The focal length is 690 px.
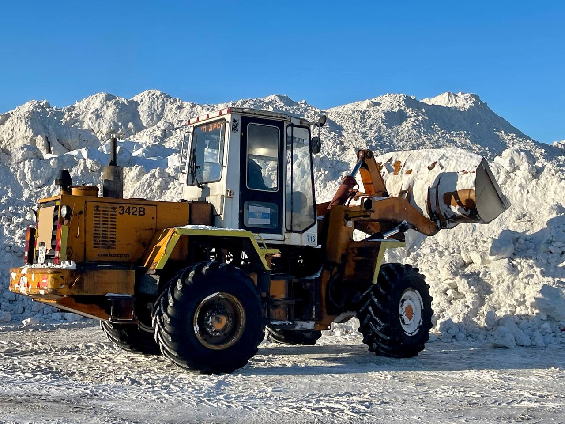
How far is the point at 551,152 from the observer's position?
96.5ft

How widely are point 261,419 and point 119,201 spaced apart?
10.8 feet

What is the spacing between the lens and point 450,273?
12.1 m

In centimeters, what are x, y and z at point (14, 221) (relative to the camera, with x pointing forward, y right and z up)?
(1953, -753, -27)

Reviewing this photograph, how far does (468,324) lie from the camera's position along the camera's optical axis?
10867 millimetres

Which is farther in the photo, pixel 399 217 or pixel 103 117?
pixel 103 117

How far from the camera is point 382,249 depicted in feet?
30.7

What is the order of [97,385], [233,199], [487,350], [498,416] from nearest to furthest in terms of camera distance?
[498,416] < [97,385] < [233,199] < [487,350]

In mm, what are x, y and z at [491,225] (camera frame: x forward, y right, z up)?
(14195, 4270, -266)

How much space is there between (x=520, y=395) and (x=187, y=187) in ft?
15.0

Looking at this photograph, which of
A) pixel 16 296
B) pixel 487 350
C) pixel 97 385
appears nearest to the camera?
pixel 97 385

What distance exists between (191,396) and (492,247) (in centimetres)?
740

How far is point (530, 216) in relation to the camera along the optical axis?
13578mm

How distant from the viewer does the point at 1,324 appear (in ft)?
41.7

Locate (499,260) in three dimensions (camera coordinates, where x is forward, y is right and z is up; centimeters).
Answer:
(1191, 373, -84)

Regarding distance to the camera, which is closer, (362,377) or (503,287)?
(362,377)

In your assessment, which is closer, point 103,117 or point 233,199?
point 233,199

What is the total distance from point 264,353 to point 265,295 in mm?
1566

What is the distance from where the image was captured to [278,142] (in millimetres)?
8609

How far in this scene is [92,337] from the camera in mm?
10977

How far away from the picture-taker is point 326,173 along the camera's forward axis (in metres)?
20.8

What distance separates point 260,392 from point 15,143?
2311cm

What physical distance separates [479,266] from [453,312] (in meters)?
1.42
